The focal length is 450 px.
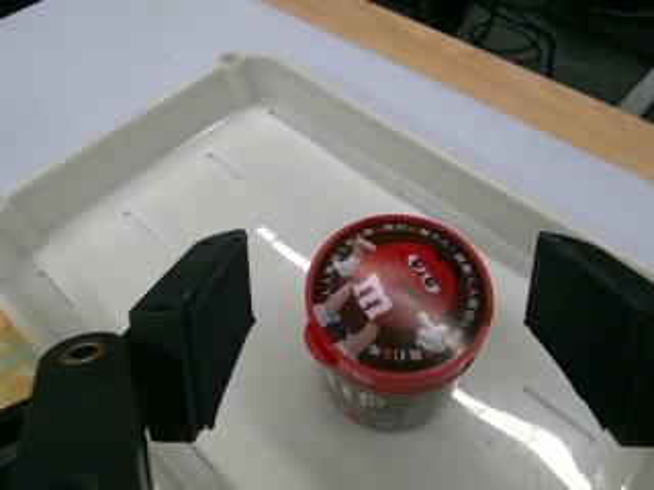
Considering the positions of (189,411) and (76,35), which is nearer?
(189,411)

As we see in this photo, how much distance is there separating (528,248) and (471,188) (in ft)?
0.144

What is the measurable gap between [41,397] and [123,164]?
245mm

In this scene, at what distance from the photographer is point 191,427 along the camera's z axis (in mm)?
73

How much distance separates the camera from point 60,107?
337mm

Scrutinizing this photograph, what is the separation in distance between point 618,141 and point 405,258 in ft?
0.832

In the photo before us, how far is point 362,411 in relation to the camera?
0.173m

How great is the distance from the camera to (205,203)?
0.273 meters

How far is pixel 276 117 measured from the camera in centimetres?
31.2

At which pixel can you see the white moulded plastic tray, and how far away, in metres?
(103, 192), 0.276 metres

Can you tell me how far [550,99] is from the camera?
341mm

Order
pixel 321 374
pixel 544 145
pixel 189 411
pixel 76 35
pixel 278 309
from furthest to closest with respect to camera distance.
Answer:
pixel 76 35, pixel 544 145, pixel 278 309, pixel 321 374, pixel 189 411

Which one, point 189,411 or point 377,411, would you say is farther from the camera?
point 377,411

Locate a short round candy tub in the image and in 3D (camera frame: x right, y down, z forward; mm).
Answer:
(399,323), at (24, 25, 142)

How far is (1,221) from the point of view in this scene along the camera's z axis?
237 millimetres

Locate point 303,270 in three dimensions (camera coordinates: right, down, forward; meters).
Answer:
(-0.012, 0.014, 0.242)

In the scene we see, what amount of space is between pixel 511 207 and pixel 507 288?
0.141 feet

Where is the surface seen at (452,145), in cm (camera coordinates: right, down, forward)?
(8.4, -6.6, 29.1)

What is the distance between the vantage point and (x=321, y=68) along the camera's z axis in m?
0.345
